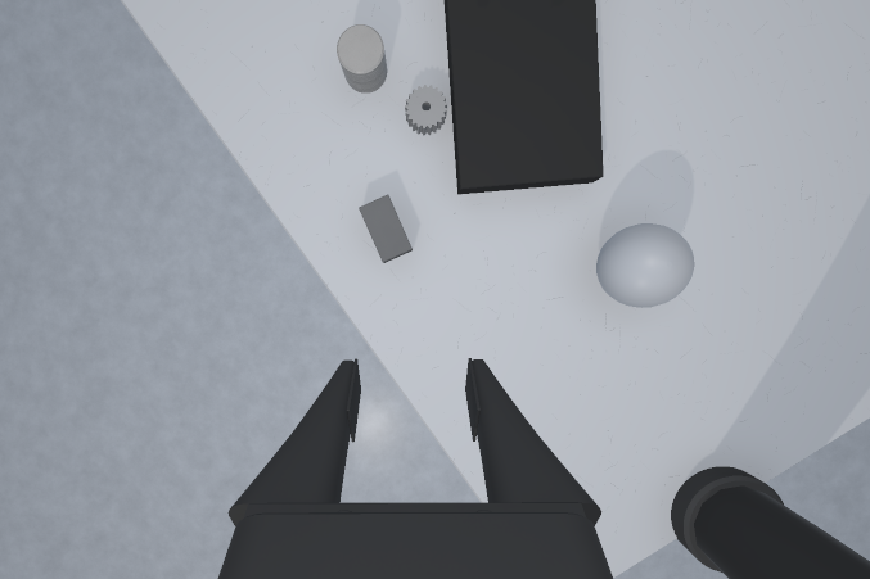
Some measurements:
the gear depth along approach from fingertips (inches) = 10.1
the cylinder approach depth from the jaw tips (inches) = 10.0
tool tip to the ball (inches) = 8.7
fingertip plane to the box at <524, 93> (inches) = 9.8
point <591, 152> forward distance from tips along the gripper's pointing direction (inches) = 8.8
